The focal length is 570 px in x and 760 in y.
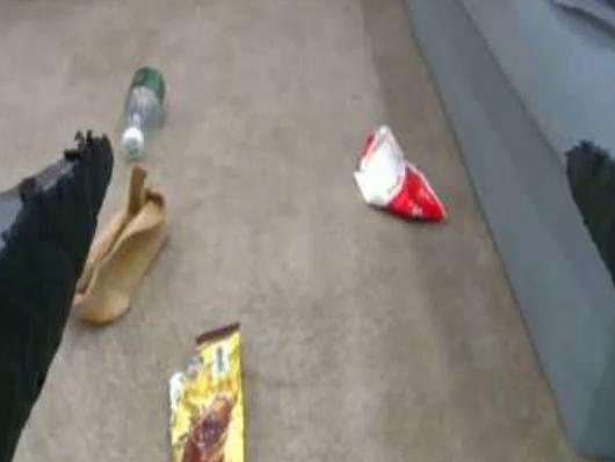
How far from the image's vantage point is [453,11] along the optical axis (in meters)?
1.00

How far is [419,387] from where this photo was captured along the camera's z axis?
621mm

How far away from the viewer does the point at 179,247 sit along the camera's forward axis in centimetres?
74.0

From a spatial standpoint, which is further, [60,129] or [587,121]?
[60,129]

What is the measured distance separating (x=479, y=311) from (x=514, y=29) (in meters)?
0.27

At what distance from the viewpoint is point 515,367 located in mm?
654

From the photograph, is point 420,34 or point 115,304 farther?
point 420,34

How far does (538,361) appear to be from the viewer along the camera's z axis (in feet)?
2.17

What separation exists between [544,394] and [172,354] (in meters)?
0.41

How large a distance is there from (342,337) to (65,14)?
3.204 feet

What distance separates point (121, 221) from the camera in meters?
0.69

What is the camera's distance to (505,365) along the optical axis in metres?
0.66

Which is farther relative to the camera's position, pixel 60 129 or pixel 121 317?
pixel 60 129

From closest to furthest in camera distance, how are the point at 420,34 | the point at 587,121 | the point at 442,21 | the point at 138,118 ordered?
the point at 587,121 → the point at 138,118 → the point at 442,21 → the point at 420,34

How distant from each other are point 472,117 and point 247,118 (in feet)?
1.27

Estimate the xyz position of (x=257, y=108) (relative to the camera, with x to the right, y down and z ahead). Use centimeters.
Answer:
(-9.2, -17.1, 103.1)

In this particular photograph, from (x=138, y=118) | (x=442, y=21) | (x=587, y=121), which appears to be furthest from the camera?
(x=442, y=21)

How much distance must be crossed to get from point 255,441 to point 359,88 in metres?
0.69

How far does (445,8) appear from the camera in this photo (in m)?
1.05

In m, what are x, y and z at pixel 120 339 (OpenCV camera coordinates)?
(-0.205, 0.088, 0.625)

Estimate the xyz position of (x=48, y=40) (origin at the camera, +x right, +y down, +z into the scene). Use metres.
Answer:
(-0.549, -0.304, 1.158)

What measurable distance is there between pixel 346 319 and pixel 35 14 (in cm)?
99.0

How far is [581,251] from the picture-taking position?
0.55 meters
